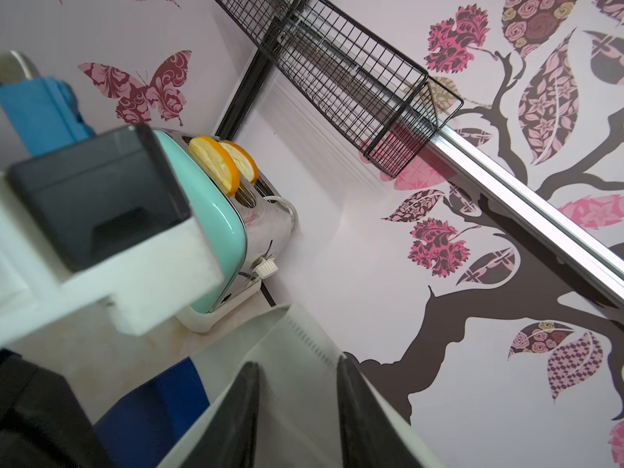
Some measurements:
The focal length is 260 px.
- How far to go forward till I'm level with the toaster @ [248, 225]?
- 25.8cm.
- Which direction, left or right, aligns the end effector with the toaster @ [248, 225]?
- Left.
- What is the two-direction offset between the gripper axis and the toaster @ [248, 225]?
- 7.0cm to the left, 7.2cm down.
